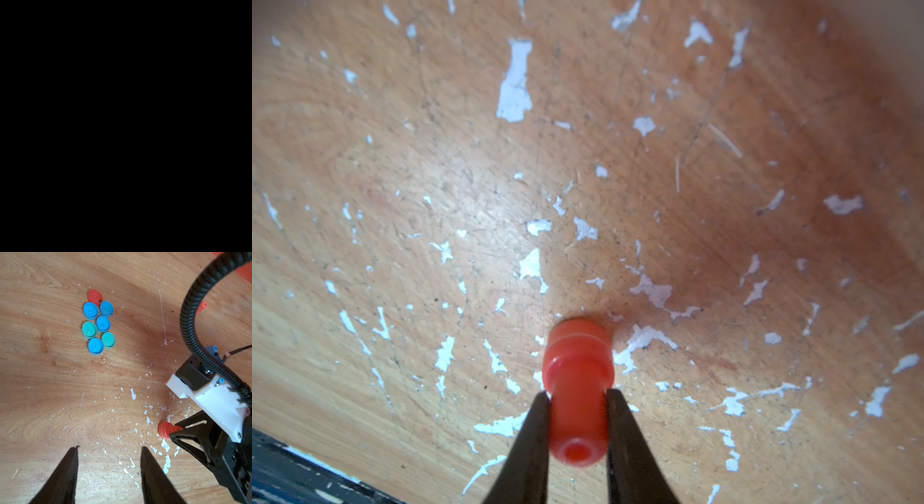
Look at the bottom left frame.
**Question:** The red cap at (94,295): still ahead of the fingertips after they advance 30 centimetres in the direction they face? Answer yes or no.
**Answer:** No

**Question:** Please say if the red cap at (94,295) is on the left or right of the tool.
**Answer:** left

